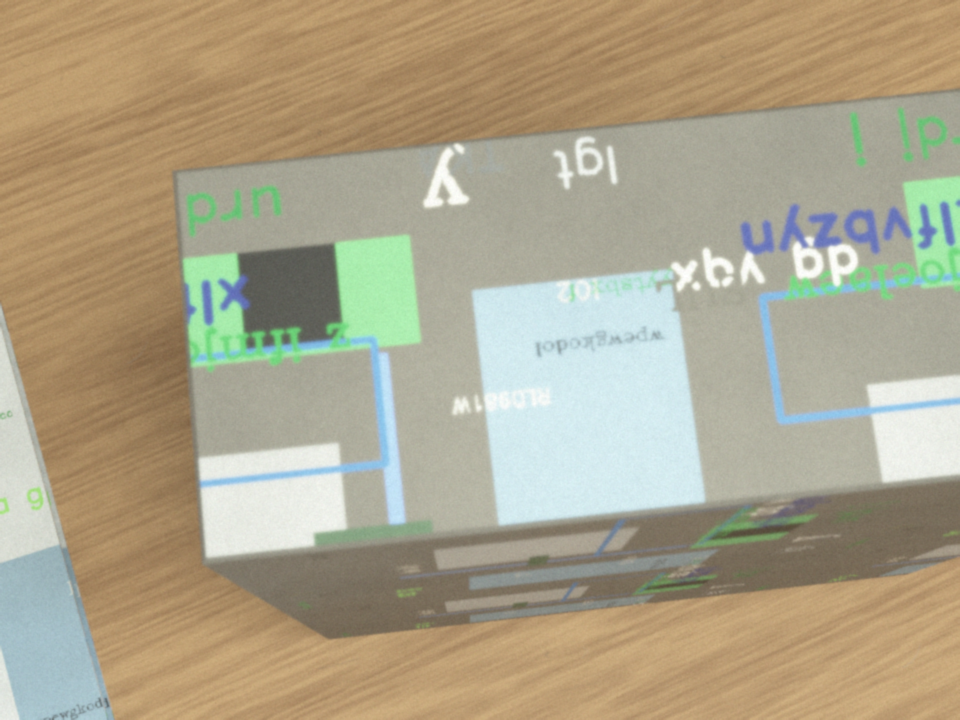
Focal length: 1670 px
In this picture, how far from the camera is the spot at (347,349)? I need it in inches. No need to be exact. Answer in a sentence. The distance from the camera to the spot at (347,349) is 9 inches.
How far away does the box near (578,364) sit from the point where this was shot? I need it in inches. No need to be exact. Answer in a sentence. From the viewpoint of this photo, the box near (578,364) is 9 inches away.
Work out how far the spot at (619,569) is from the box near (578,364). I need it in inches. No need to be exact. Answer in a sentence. The spot at (619,569) and the box near (578,364) are 4 inches apart.
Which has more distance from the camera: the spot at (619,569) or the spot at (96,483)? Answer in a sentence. Between the spot at (619,569) and the spot at (96,483), the one that lies farther from the camera is the spot at (96,483).
